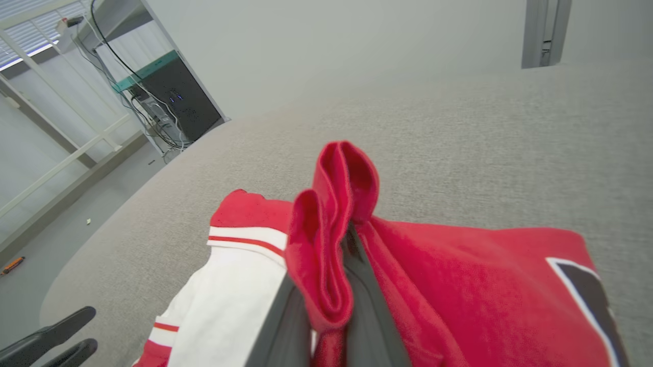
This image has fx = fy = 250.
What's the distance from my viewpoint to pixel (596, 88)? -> 0.186 m.
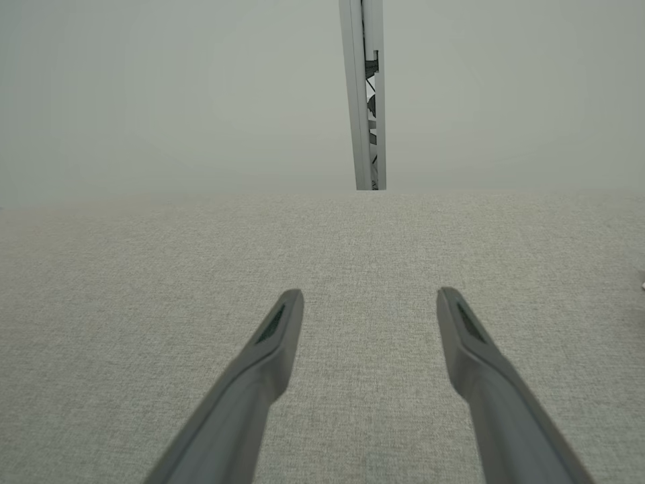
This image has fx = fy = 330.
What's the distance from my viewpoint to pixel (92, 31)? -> 0.673 m.
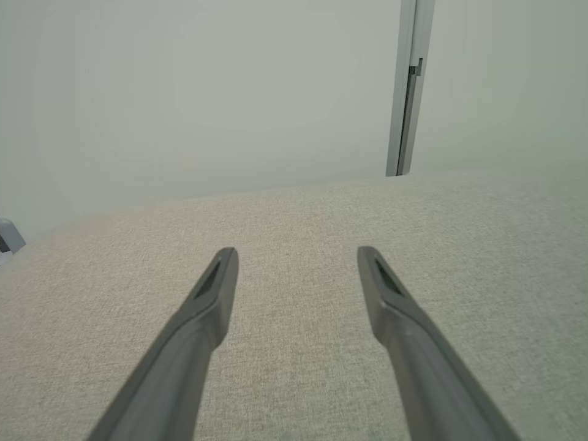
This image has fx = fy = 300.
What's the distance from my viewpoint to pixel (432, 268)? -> 0.251 m.
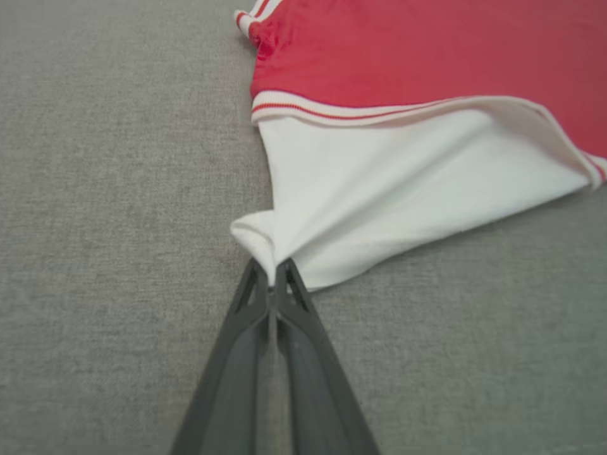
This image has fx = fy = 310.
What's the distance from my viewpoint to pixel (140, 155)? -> 0.131 m.
